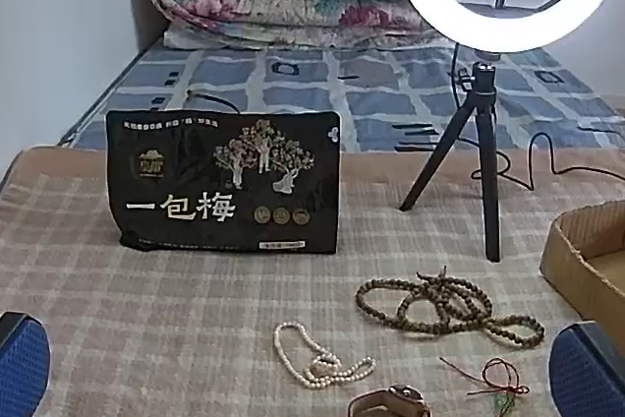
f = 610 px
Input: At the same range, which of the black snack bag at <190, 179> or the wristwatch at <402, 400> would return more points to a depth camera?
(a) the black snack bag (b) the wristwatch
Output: (a)
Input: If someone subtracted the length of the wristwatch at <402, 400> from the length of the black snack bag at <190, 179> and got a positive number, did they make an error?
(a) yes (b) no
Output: (b)
